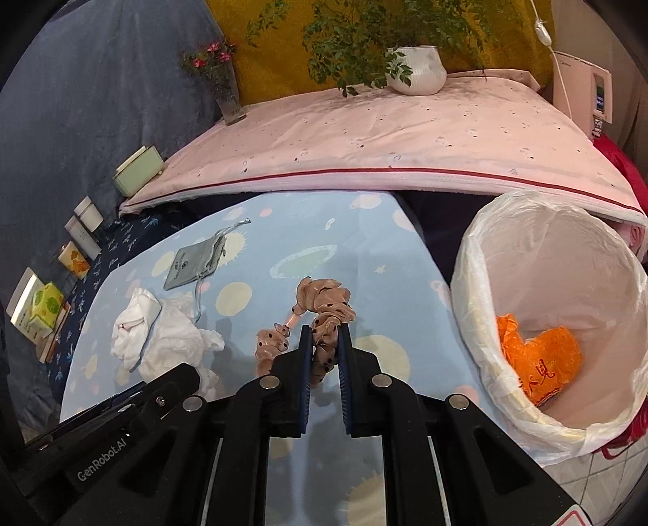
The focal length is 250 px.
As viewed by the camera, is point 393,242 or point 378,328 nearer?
point 378,328

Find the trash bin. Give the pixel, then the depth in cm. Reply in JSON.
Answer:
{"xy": [478, 259], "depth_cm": 17.1}

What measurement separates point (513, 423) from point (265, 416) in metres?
0.152

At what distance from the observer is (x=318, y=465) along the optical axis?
13.2 centimetres

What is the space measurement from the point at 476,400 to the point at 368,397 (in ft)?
0.357

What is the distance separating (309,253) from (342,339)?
0.166m

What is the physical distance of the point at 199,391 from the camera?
0.126 m

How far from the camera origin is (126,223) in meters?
0.723

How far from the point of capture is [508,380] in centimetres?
11.5

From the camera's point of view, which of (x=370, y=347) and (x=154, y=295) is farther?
(x=154, y=295)

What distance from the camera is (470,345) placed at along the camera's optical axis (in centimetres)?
14.6

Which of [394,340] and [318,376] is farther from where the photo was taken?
[394,340]

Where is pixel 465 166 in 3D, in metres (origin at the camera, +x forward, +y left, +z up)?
(0.240, -0.162, 0.122)

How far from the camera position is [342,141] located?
35.5 cm

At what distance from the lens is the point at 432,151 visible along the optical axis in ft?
0.884

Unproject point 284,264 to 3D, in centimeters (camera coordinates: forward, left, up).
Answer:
(26.5, 4.4, 0.9)

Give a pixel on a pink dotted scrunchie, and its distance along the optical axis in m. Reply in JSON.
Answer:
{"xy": [320, 308], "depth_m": 0.128}

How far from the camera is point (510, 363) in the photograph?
0.789ft

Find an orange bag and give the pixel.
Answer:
(543, 360)

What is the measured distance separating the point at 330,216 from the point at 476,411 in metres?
0.265
